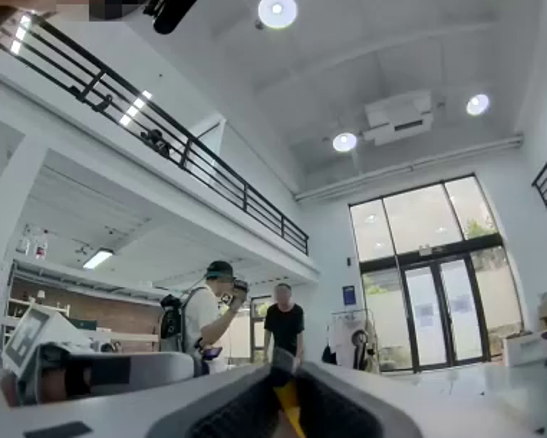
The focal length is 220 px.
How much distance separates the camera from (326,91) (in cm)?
436.4

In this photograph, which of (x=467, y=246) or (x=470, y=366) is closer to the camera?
(x=470, y=366)

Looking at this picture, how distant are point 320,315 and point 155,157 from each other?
4.290 meters

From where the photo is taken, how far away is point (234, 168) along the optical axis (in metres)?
3.947

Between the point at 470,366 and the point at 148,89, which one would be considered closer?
the point at 470,366

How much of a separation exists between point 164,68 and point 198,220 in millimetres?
3323

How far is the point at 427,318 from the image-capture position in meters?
3.555

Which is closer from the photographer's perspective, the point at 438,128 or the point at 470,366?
the point at 470,366

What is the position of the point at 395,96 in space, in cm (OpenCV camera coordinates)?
(228.0, -243.7, 364.8)

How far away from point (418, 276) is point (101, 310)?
7918 mm

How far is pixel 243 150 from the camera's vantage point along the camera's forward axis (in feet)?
14.296

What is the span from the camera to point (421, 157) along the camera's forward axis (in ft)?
15.094

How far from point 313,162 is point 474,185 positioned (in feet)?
13.875

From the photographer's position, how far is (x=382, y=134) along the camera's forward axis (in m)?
4.379

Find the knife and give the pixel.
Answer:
(290, 409)

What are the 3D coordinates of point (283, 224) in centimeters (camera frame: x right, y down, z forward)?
(20.8, 11.7, 453.8)

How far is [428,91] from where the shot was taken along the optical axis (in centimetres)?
342.5

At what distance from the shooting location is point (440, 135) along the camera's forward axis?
4.529m
